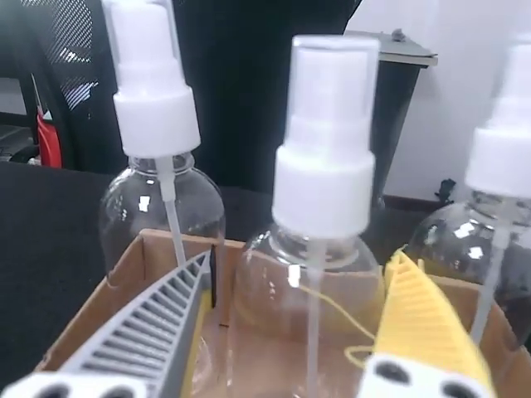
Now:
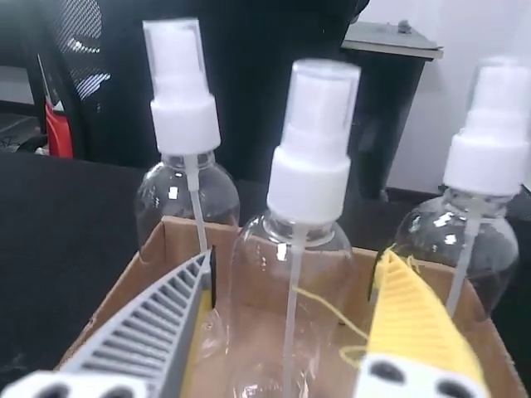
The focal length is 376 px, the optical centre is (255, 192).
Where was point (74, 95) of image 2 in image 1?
[61, 103]
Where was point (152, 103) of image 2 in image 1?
[115, 96]
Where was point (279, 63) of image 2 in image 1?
[272, 67]
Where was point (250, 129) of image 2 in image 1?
[243, 136]
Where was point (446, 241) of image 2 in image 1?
[471, 255]
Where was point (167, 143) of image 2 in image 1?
[134, 143]
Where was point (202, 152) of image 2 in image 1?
[178, 154]
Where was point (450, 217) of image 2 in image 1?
[474, 226]
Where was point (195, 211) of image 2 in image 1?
[171, 225]
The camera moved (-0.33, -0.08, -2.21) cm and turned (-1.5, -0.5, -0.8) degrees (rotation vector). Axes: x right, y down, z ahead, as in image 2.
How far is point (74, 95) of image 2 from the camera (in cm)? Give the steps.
Same point in image 1: (61, 103)
Lens distortion: small
Corrected for the turn = (61, 103) rotated by (1.5, 0.5, 0.8) degrees = (65, 90)
Disparity in x = 65 - 74 = -9 px, too small to triangulate
Estimated depth ~ 63.6 cm
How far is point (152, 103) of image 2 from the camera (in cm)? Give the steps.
Same point in image 1: (115, 96)
Lens distortion: small
Corrected for the turn = (115, 96) rotated by (1.5, 0.5, 0.8) degrees = (119, 84)
Disparity in x = 119 - 152 = -33 px
Pixels from centre = 119 - 255 = -136 px
Depth = (focal length * move right - pixels from centre * move ahead) / disparity = (376 * (-0.33) - (-136) * (-2.21)) / (-33) = (-124.08 - 300.56) / (-33) = -424.64 / (-33) = 12.9 cm
